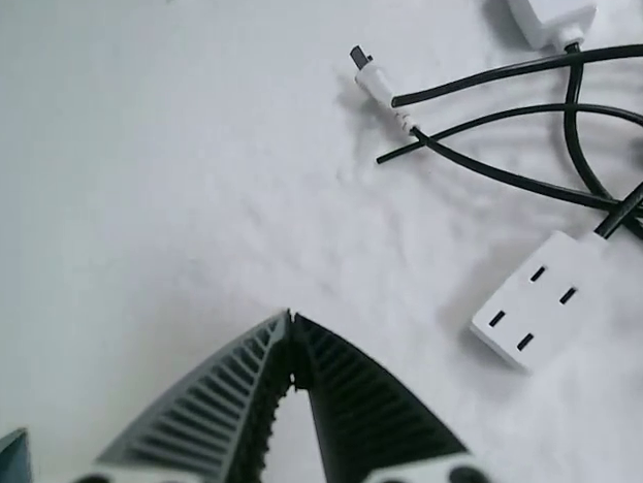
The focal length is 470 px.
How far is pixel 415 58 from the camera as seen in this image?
21.9 cm

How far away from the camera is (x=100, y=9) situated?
297mm

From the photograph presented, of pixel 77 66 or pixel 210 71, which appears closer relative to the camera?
pixel 210 71

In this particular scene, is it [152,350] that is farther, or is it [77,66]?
[77,66]

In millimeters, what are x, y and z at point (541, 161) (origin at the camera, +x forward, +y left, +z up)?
(189, -87, 32)

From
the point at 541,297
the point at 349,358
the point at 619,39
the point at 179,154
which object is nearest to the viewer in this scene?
the point at 349,358

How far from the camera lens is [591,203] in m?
0.171

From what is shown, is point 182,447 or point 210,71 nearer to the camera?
point 182,447

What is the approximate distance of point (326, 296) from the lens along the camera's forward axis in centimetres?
20.0

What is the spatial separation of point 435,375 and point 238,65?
184mm

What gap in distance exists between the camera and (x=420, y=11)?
22.5cm

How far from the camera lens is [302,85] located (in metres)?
0.235

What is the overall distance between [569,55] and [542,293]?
100 millimetres

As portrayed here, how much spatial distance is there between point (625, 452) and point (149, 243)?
21.4 centimetres

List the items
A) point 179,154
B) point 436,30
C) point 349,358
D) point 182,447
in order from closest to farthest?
point 182,447 < point 349,358 < point 436,30 < point 179,154

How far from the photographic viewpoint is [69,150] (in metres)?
0.272

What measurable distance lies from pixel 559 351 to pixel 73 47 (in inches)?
12.49

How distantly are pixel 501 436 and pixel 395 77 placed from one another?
156mm

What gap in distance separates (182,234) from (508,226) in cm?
14.9

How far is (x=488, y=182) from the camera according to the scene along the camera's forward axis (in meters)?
0.193

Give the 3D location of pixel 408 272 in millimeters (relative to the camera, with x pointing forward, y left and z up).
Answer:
(193, -35, -13)

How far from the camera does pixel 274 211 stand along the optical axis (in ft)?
0.720

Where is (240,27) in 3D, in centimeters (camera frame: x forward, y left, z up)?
(25.8, 4.4, 11.8)
